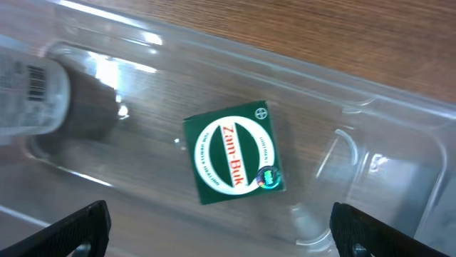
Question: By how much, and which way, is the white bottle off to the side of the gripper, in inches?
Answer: My estimate is 5.5 inches to the left.

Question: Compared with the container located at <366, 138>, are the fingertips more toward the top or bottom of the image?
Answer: The fingertips are closer to the bottom edge than the container located at <366, 138>.

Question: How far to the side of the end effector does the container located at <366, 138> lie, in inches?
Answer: Roughly 4.4 inches to the right for the container located at <366, 138>.

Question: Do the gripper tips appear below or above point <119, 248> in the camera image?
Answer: In the camera image, the gripper tips are above point <119, 248>.

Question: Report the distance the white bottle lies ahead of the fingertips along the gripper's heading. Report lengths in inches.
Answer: About 3.7 inches.

